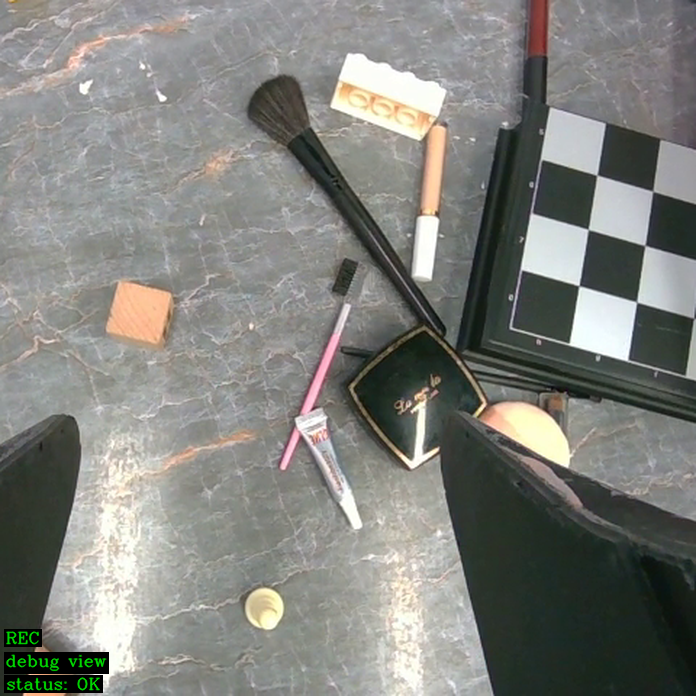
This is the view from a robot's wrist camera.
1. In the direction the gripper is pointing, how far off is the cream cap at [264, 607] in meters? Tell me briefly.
0.028 m ahead.
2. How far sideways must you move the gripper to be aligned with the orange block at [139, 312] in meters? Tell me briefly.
0.065 m left, roughly.
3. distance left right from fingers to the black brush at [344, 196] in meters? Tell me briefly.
For the black brush at [344, 196]: 0.052 m right.
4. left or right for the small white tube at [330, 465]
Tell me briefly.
Easy: right.
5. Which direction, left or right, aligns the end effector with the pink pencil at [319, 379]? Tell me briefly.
For the pink pencil at [319, 379], it's right.
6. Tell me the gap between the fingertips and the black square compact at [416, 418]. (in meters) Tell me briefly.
0.222 m from the fingertips.
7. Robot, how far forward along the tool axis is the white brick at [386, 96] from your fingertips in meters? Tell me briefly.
Roughly 0.274 m ahead of the tips.
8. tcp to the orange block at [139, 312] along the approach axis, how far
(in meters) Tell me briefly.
It's 0.152 m.
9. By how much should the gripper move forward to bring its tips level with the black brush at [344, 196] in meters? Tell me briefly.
About 0.234 m, forward only.
